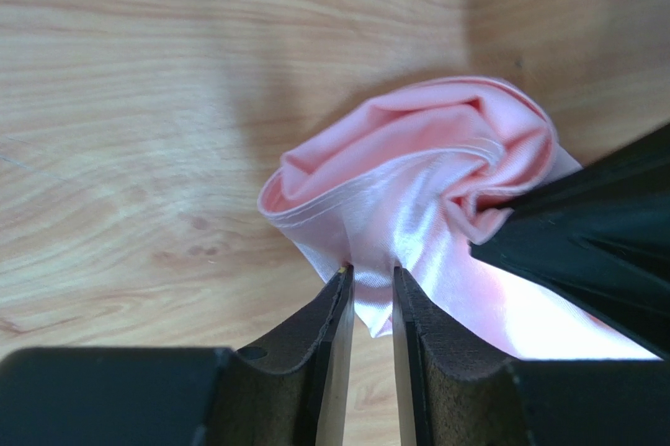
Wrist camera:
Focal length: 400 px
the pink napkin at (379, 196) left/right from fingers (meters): right 0.002
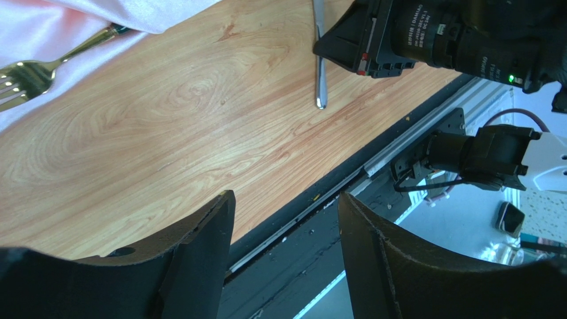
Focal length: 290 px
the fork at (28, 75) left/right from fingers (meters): left 0.183
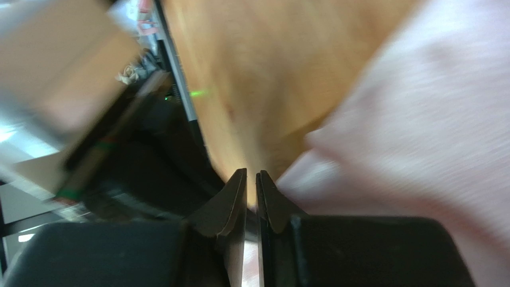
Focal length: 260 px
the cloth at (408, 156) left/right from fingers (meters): right 0.048
